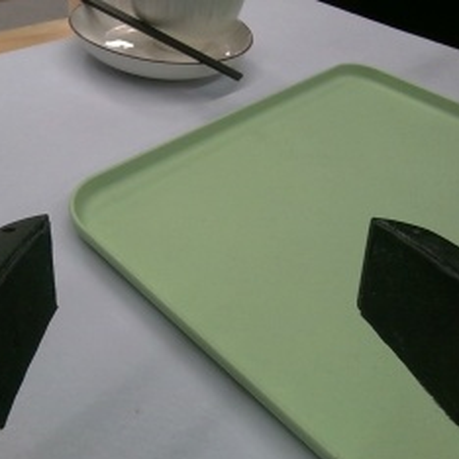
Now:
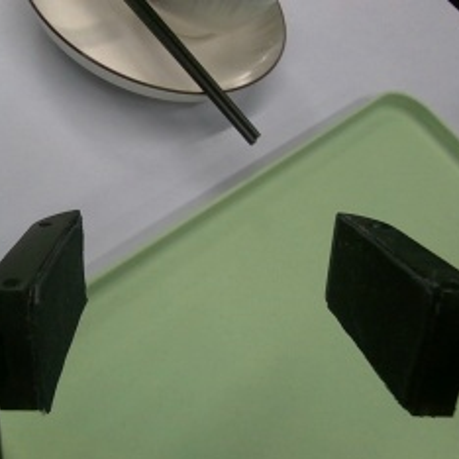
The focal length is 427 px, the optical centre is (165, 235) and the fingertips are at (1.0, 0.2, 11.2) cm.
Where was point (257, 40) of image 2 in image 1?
[233, 41]
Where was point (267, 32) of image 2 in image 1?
[239, 36]
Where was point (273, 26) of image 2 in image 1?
[241, 32]
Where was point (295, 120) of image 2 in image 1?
[273, 87]
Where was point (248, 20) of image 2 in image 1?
[223, 29]
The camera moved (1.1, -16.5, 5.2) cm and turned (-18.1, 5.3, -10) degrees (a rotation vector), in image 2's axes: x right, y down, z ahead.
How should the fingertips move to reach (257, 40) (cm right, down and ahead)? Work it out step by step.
Same point in image 1: (233, 41)
Lens distortion: small
Corrected for the turn = (233, 41) rotated by (18.1, -5.3, 10) degrees = (256, -134)
Parallax in y = -134 − 40 = -174 px
Pixels from centre = -134 − 235 = -369 px
Depth = (focal length × move down − pixels from centre × move ahead) ÷ parallax = (427 × (-16.5) − (-369) × 5.2) ÷ (-174) = (-7045.5 − (-1918.8)) ÷ (-174) = -5126.7 ÷ (-174) = 29.5 cm
Right of the camera ≈ 6.5 cm
Down from the camera ≈ -13.6 cm
From the fingertips = (right, down, depth) − fingertips = (6.5, -13.6, 29.5) − (1.0, 0.2, 11.2) = (5.5, -13.8, 18.3) cm
Would the fingertips close on that exact spot? no
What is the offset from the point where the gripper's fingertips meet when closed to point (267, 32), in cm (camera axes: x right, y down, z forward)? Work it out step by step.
Same point in image 1: (239, 36)
Lens distortion: small
Corrected for the turn = (239, 36) rotated by (18.1, -5.3, 10) degrees = (265, -140)
Parallax in y = -140 − 32 = -172 px
Pixels from centre = -140 − 235 = -375 px
Depth = (focal length × move down − pixels from centre × move ahead) ÷ parallax = (427 × (-16.5) − (-375) × 5.2) ÷ (-172) = (-7045.5 − (-1950)) ÷ (-172) = -5095.5 ÷ (-172) = 29.6 cm
Right of the camera ≈ 7.2 cm
Down from the camera ≈ -14.3 cm
From the fingertips = (right, down, depth) − fingertips = (7.2, -14.3, 29.6) − (1.0, 0.2, 11.2) = (6.2, -14.5, 18.4) cm
Would the fingertips close on that exact spot? no
